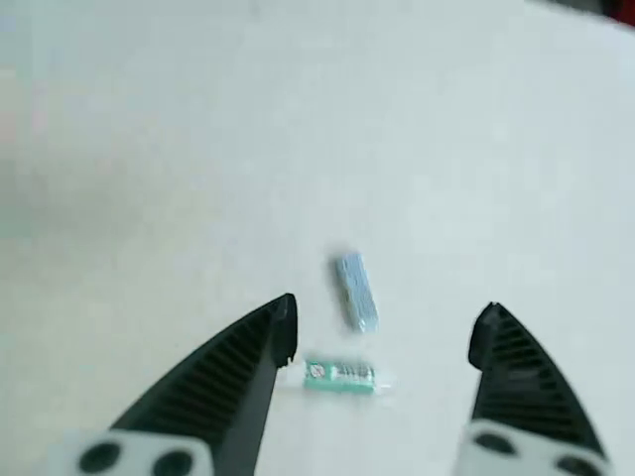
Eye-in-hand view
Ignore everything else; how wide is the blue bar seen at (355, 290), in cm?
2.0 cm
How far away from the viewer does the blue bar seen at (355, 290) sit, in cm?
34.2 cm
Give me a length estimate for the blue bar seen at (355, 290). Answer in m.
0.060 m
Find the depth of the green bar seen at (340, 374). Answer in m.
0.327 m
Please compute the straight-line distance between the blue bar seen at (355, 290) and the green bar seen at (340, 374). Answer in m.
0.063 m
